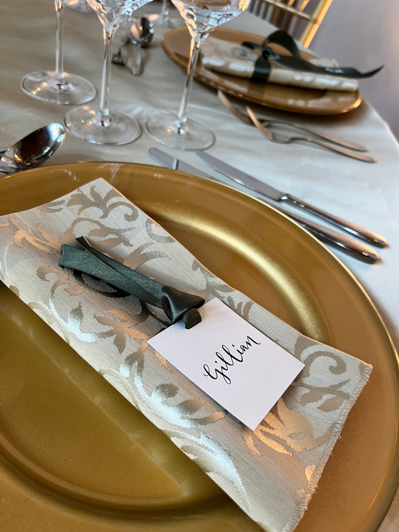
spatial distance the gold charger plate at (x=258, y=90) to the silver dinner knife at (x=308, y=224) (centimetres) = 26
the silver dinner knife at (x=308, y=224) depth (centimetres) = 53
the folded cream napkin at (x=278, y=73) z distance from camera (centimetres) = 72
